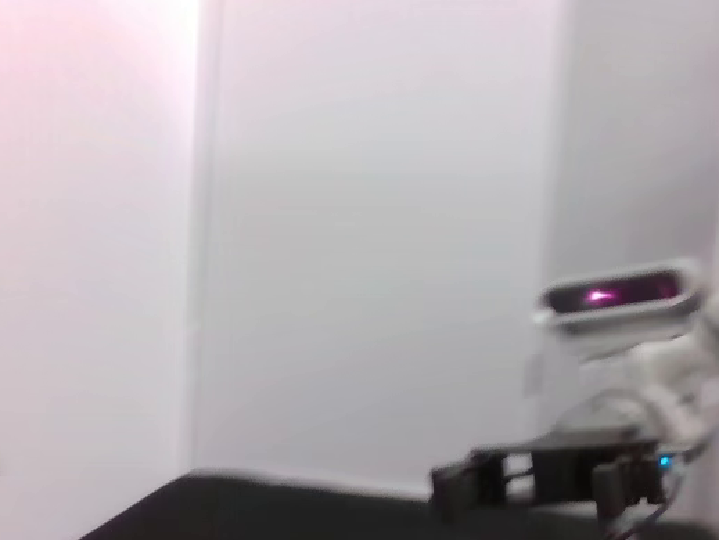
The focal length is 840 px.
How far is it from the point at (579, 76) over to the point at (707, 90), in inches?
5.2 in
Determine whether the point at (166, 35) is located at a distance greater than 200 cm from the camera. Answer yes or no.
No
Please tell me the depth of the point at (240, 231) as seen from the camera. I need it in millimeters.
939 mm
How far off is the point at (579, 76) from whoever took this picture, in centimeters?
94.7 cm
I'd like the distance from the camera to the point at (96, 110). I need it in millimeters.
754 mm
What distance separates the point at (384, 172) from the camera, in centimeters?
92.0 cm
